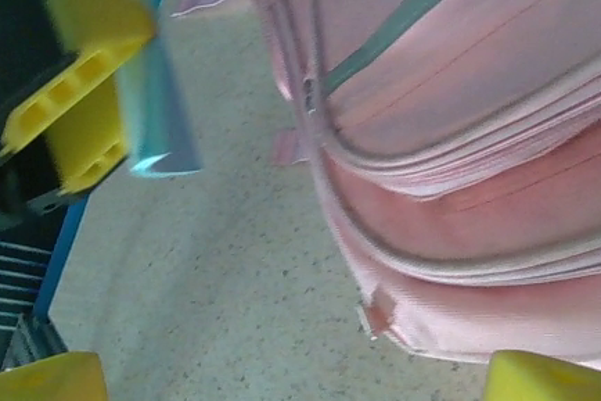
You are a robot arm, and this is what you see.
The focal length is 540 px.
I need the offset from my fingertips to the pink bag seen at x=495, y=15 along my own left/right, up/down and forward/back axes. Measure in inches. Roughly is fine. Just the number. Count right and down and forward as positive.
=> 2, -2, 3
